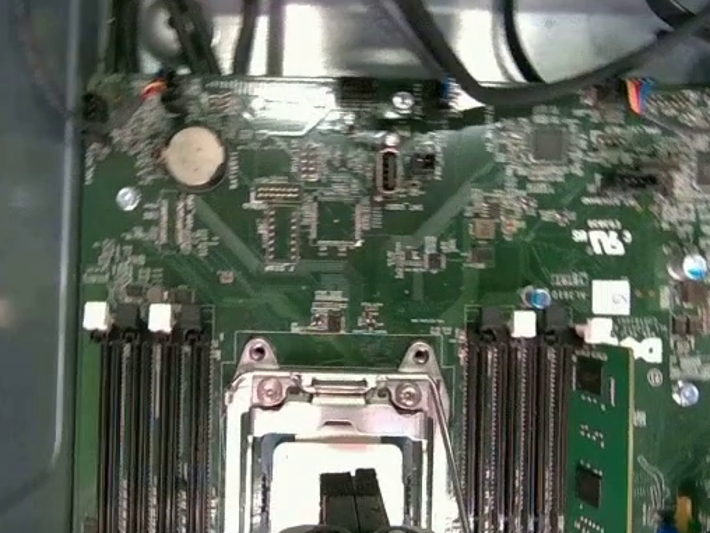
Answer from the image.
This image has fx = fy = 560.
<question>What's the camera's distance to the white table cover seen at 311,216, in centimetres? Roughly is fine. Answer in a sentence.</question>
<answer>I don't see any white table cover in this image.</answer>
<question>Measure how far the chip seen at 295,480 and the spot at pixel 418,325 are from each other. [centimetres] Roughly is fine. Tell me briefly.</question>
<answer>Close to 7 cm.</answer>
<question>I want to know how far the spot at pixel 645,70 is from the camera. [centimetres] Roughly is fine. Tell me briefly.</question>
<answer>About 21 cm.</answer>
